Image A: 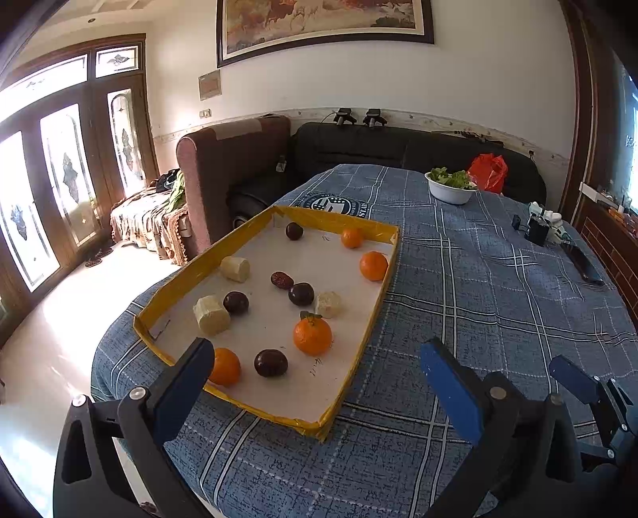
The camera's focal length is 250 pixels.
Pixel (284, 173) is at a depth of 1578 millimeters.
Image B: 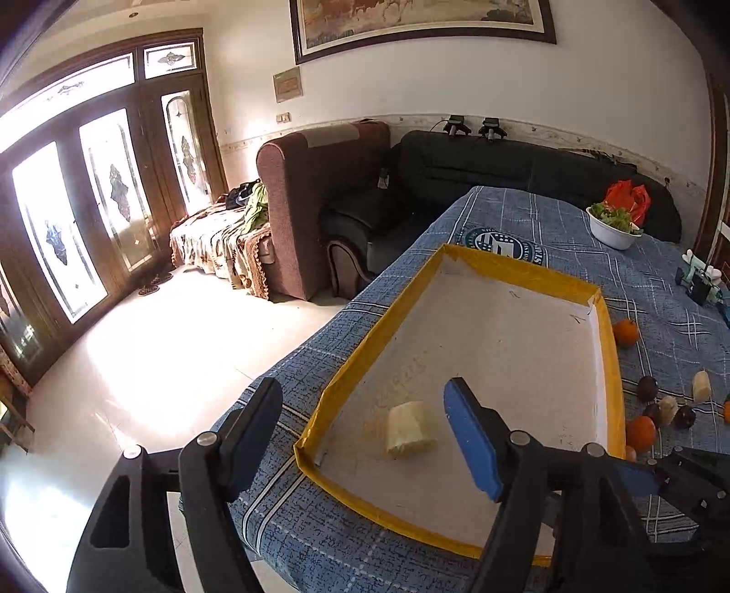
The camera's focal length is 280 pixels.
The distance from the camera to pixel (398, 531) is 113 millimeters.
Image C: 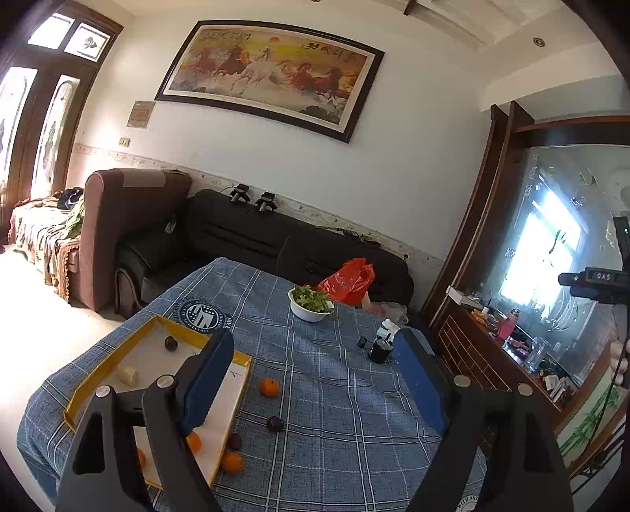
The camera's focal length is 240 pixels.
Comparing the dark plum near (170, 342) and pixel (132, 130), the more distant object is pixel (132, 130).
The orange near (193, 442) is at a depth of 237 millimeters.
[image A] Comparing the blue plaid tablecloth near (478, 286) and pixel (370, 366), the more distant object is the blue plaid tablecloth near (478, 286).
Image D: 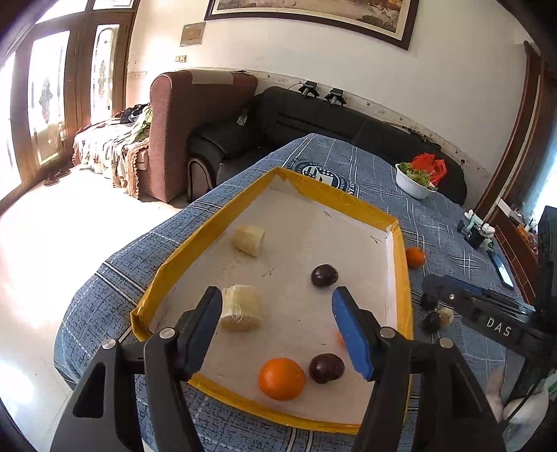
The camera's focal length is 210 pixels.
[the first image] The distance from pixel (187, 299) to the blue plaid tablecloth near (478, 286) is 404 millimeters.
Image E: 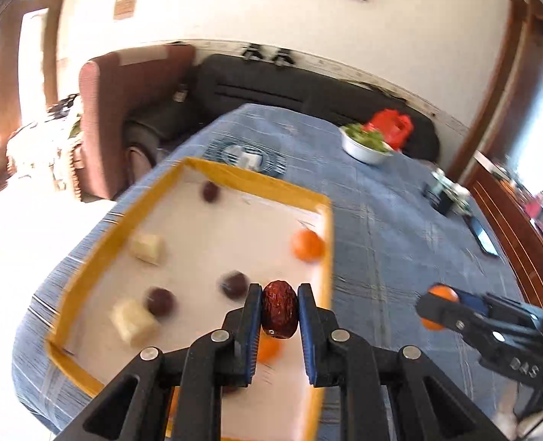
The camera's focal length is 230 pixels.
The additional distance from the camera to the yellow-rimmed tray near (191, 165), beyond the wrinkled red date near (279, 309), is 232 millimeters.
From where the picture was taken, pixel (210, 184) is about 320 millimeters away.
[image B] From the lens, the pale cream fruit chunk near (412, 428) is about 174 millimeters away.
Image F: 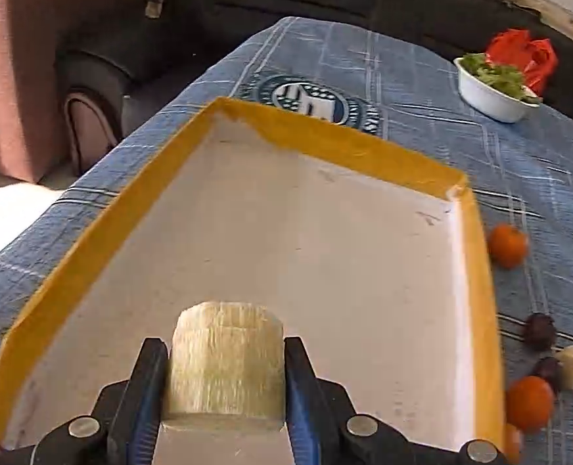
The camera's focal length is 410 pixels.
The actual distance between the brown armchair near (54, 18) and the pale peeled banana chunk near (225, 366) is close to 1380 millimeters.
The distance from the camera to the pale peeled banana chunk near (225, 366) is 96 millimeters.
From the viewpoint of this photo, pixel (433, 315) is 257 millimeters away.
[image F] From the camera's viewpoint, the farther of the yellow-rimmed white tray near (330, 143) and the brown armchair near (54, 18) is the brown armchair.
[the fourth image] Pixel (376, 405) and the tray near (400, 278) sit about 230 millimeters from each other.
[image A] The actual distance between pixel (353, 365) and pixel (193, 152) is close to 1357 millimeters.
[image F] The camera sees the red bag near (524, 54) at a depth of 975 millimeters.
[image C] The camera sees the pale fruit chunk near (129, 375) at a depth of 277 millimeters.
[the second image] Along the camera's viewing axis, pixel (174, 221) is 2387 millimeters out.
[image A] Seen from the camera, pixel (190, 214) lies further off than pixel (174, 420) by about 1327 millimeters.
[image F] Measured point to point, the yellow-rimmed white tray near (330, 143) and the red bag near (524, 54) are 1042 millimeters apart.
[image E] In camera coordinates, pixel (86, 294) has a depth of 168 millimeters.
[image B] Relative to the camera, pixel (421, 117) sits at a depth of 1532 millimeters.
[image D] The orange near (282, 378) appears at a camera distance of 126 millimeters.
